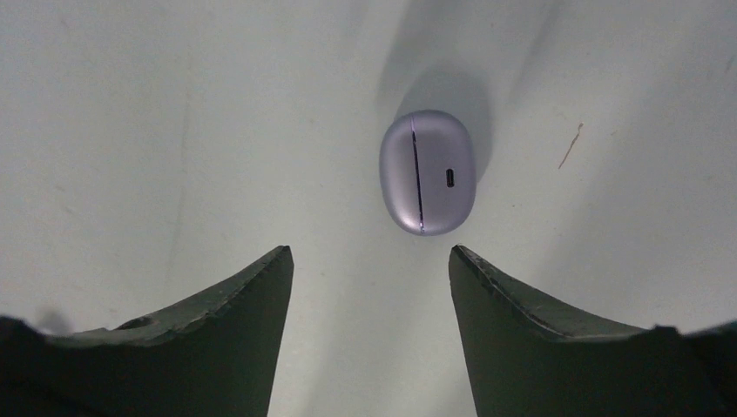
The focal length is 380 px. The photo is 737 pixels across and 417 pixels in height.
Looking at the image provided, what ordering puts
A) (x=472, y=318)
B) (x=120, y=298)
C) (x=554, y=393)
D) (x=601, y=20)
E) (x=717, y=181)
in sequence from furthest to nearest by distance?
1. (x=120, y=298)
2. (x=717, y=181)
3. (x=601, y=20)
4. (x=472, y=318)
5. (x=554, y=393)

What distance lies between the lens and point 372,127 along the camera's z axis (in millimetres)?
198

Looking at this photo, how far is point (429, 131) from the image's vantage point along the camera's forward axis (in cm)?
17.5

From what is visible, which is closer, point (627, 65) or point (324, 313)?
point (627, 65)

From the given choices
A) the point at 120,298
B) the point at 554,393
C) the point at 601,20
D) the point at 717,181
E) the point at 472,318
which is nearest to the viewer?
the point at 554,393

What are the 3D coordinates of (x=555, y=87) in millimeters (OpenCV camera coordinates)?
(96, -62, 190)

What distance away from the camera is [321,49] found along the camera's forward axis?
0.188 meters

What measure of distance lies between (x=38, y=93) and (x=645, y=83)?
1.035 feet

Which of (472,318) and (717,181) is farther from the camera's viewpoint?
(717,181)

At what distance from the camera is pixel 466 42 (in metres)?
0.185

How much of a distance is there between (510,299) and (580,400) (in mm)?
32

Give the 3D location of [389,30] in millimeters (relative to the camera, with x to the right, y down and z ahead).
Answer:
(11, -88, 185)

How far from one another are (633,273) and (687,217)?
0.139 feet

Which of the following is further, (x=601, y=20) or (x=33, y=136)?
(x=33, y=136)

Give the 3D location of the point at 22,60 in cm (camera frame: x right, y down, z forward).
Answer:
(-17.8, -7.6, 19.3)

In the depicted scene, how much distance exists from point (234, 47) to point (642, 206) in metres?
0.236

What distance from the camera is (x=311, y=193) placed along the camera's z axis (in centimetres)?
20.9

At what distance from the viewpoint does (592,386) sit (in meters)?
0.056

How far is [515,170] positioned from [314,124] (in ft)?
0.363

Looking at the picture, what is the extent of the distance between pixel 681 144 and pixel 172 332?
247mm

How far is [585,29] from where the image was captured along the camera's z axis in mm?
182

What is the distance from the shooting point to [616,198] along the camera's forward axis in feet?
0.675

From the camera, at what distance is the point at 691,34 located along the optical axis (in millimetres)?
182
